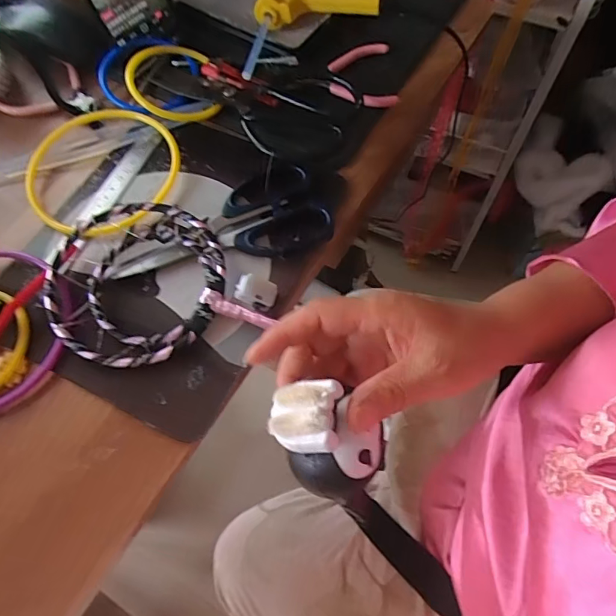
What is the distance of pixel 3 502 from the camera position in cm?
29.1

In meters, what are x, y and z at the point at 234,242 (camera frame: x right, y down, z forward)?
(-0.057, -0.051, 0.361)

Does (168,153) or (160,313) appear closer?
(160,313)

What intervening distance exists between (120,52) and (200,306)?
28.8cm

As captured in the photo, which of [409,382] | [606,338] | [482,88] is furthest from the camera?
[482,88]

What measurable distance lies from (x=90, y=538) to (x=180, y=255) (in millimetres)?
198

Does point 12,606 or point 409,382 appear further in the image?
point 12,606

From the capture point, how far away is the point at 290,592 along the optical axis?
45.5cm

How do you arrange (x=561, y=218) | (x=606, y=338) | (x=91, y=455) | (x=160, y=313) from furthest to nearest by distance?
(x=561, y=218) → (x=160, y=313) → (x=91, y=455) → (x=606, y=338)

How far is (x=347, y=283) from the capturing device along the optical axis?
39.58 inches

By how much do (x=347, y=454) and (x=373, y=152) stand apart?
0.924 ft

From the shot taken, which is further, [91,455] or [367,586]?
[367,586]

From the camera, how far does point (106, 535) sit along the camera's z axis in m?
0.284

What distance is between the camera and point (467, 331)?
0.247m

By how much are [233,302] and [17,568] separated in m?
0.206

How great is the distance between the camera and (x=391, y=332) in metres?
0.244

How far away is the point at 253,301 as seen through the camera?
0.333 meters

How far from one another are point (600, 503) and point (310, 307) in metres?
0.165

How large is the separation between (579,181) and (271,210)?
29.49 inches

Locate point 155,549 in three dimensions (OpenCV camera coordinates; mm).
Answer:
(-289, 458, 882)

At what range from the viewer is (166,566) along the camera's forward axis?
0.882 m

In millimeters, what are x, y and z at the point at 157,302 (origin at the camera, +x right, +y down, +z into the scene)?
(-112, -4, 349)

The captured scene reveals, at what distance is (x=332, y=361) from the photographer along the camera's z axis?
0.918 feet
